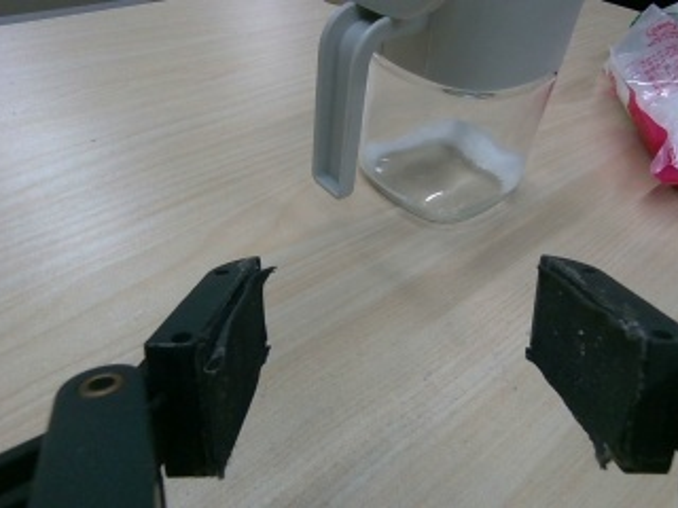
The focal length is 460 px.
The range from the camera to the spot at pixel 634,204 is 23.3 cm.
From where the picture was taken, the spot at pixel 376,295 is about 18.5 cm away.
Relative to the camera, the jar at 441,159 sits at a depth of 19.4 cm.
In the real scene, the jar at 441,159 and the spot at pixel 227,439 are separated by 15.1 cm, point to point.
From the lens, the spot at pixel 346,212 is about 22.3 cm away.
